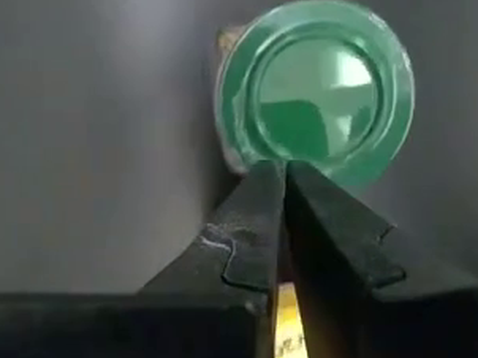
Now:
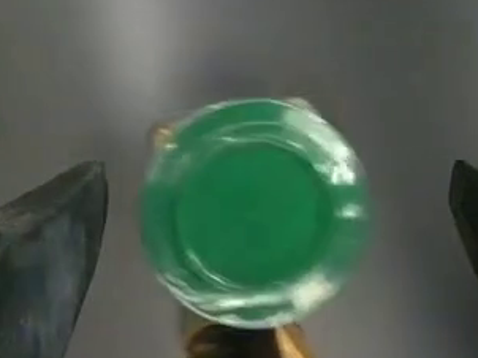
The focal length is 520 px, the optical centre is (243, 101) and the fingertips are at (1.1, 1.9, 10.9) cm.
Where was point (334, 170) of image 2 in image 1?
[393, 67]
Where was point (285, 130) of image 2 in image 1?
[348, 30]
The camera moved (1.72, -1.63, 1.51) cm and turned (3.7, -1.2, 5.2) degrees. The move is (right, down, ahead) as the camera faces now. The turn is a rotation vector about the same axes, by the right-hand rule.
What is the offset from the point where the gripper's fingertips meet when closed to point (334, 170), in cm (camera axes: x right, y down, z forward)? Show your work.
Match in image 1: (393, 67)
Lens distortion: small
Corrected for the turn = (393, 67) rotated by (-3.7, 1.2, -5.2) degrees = (402, 86)
Disparity in y = 86 - 170 = -84 px
Pixels from centre = 86 - 101 = -15 px
Depth = (focal length * move down - pixels from centre * move ahead) / disparity = (520 * (-1.63) - (-15) * 1.51) / (-84) = (-847.6 - (-22.65)) / (-84) = -824.95 / (-84) = 9.8 cm
Right of the camera = (x - centre x) * depth / focal length = (334 - 243) * 9.8 / 520 = 1.7 cm
Down from the camera = (y - centre y) * depth / focal length = (170 - 101) * 9.8 / 520 = 1.3 cm
From the fingertips = (right, down, depth) - fingertips = (1.7, 1.3, 9.8) - (1.1, 1.9, 10.9) = (0.6, -0.6, -1.1) cm
Between the fingers? yes
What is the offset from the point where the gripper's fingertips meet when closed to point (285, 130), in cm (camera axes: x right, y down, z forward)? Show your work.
Match in image 1: (348, 30)
Lens distortion: small
Corrected for the turn = (348, 30) rotated by (-3.7, 1.2, -5.2) degrees = (353, 54)
Disparity in y = 54 - 130 = -76 px
Pixels from centre = 54 - 101 = -47 px
Depth = (focal length * move down - pixels from centre * move ahead) / disparity = (520 * (-1.63) - (-47) * 1.51) / (-76) = (-847.6 - (-70.97)) / (-76) = -776.63 / (-76) = 10.2 cm
Right of the camera = (x - centre x) * depth / focal length = (285 - 243) * 10.2 / 520 = 0.8 cm
Down from the camera = (y - centre y) * depth / focal length = (130 - 101) * 10.2 / 520 = 0.6 cm
From the fingertips = (right, down, depth) - fingertips = (0.8, 0.6, 10.2) - (1.1, 1.9, 10.9) = (-0.3, -1.3, -0.7) cm
Between the fingers? maybe
